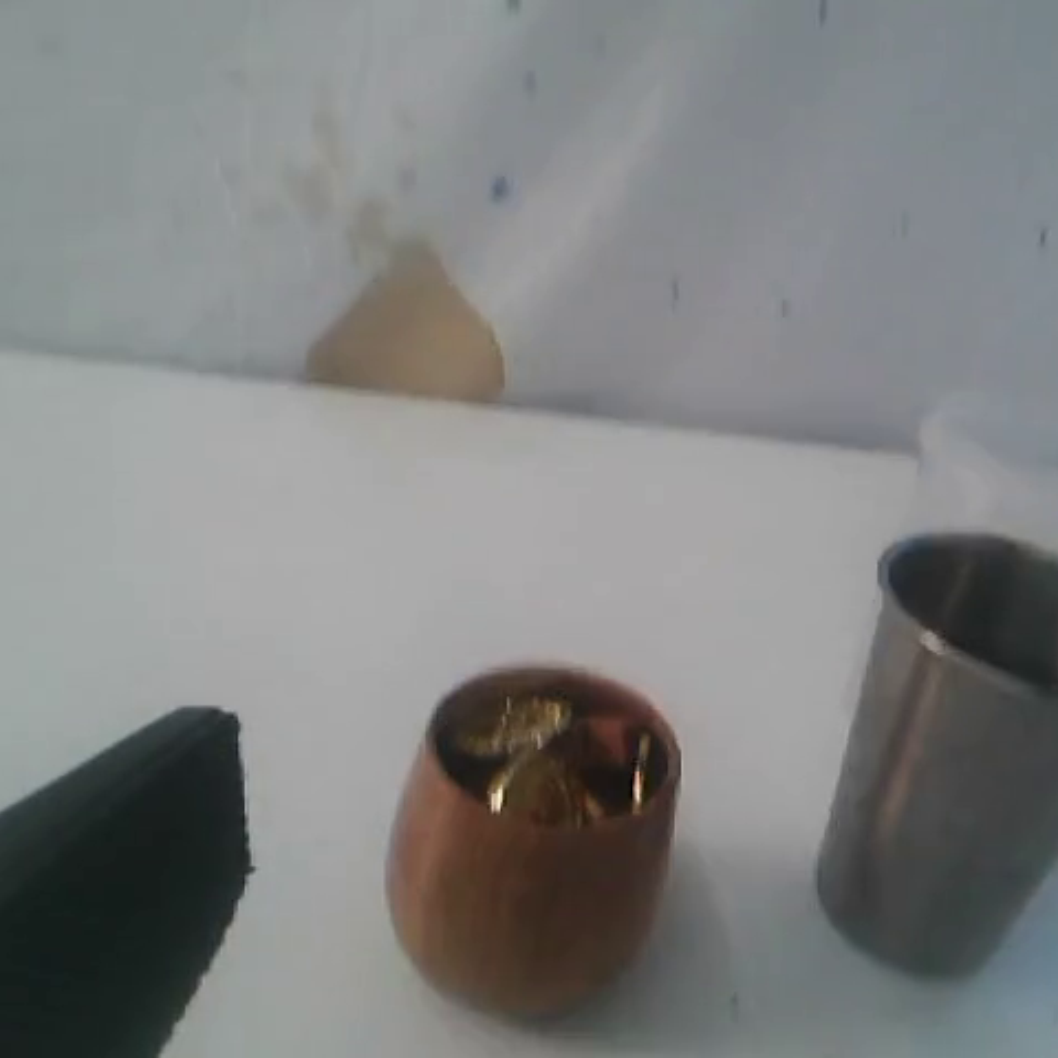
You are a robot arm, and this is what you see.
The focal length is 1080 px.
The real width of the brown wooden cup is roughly 7.0 cm.
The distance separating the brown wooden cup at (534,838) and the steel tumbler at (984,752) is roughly 11.7 cm.
